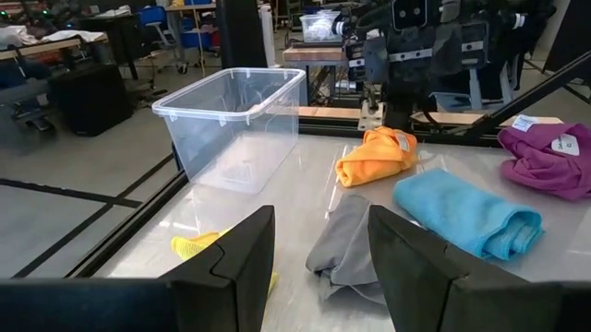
Point (393,146) closer than point (103,148)? Write 1 for yes and 0 for no. 1
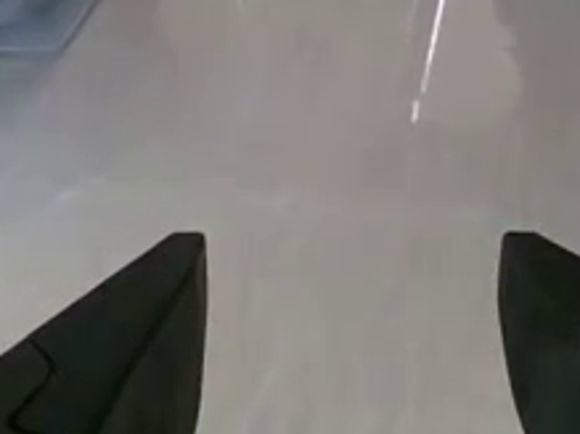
Point (377,99) closer than point (557,236)? Write 1 for yes and 0 for no. 0
